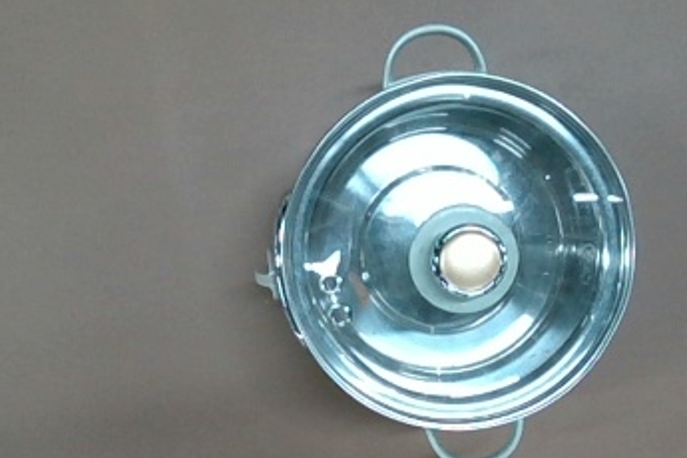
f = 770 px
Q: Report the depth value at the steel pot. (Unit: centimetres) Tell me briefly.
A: 47.5 cm, roughly.
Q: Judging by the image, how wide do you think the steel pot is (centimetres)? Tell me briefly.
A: About 24.6 cm.
